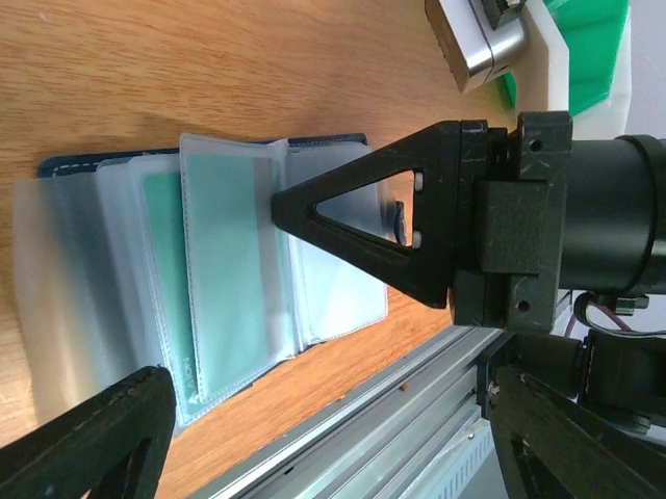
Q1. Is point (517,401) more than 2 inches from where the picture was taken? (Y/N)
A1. Y

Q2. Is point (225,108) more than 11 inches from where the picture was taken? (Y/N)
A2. N

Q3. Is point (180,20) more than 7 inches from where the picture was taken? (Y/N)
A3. N

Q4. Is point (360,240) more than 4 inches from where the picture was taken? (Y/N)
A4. Y

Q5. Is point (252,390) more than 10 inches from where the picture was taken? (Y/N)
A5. N

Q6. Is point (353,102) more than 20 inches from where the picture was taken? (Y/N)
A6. N

